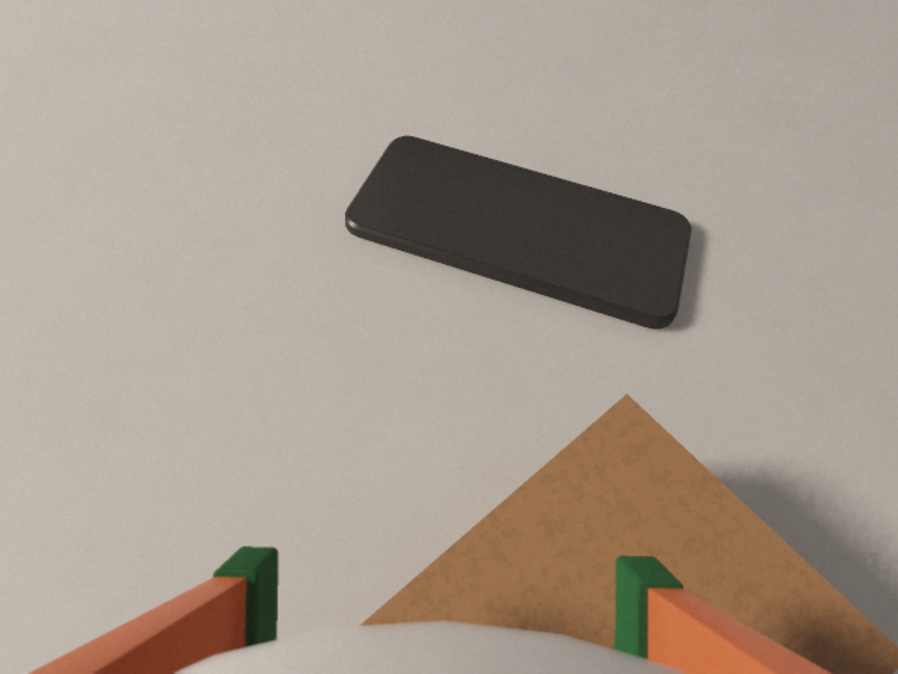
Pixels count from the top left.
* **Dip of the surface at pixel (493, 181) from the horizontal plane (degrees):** 0°
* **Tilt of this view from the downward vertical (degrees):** 38°
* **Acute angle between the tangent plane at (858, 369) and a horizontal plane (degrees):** 0°
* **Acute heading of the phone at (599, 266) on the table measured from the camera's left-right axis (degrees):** 19°
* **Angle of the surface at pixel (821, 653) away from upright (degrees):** 71°
